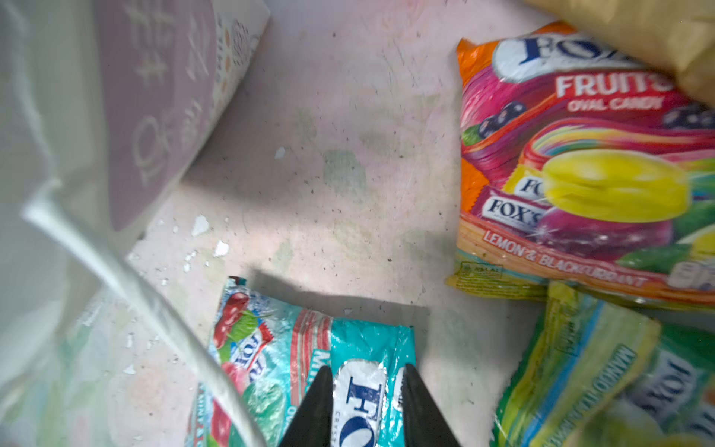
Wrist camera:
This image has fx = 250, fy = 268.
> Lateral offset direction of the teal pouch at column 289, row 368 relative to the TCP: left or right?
Left.
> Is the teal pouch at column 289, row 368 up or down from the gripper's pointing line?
Down.
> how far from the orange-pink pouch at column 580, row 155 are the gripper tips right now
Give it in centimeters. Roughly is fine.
About 13 cm.
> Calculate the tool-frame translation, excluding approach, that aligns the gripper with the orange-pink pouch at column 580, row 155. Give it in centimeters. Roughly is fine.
Right 10 cm and up 7 cm.
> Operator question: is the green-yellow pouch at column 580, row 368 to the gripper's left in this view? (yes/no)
No.
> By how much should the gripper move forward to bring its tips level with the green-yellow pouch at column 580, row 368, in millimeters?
About 11 mm.
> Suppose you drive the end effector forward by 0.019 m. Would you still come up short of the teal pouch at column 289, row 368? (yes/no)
Yes.
